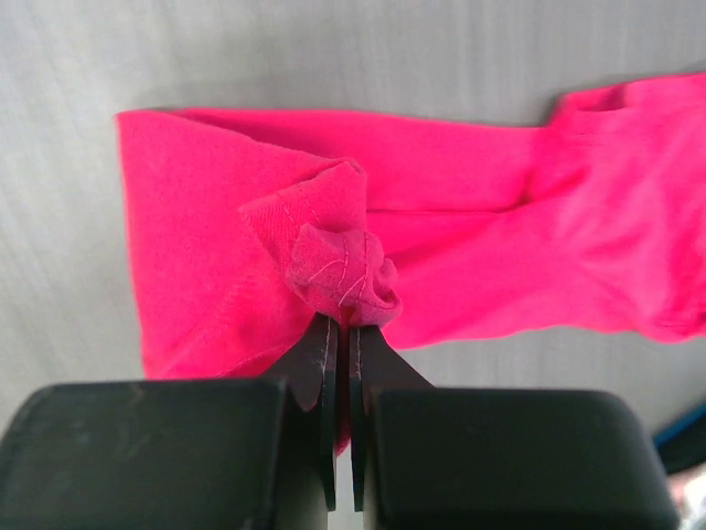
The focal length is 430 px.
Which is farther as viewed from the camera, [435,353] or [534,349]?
[534,349]

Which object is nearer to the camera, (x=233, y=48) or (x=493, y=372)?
(x=233, y=48)

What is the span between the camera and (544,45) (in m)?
0.250

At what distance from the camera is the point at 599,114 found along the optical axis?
0.807 ft

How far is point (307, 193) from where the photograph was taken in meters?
0.141

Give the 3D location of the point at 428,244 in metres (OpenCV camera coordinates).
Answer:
(0.044, -0.012, 0.261)

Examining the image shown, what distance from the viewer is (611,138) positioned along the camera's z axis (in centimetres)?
26.9

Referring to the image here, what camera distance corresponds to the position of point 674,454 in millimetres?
402

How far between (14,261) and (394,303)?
7.46 inches

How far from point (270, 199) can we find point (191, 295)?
0.268 ft

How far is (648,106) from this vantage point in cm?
27.1

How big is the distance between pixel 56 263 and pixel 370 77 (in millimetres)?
183

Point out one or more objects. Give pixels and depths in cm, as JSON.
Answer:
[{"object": "shirt", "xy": [463, 221], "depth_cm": 26.2}]

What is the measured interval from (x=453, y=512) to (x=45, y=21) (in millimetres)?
234

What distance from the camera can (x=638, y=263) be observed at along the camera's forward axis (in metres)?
0.301

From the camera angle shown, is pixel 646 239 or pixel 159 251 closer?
pixel 159 251

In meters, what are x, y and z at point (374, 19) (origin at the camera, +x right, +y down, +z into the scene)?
(0.010, -0.124, 0.217)

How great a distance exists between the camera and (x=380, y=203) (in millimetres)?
247
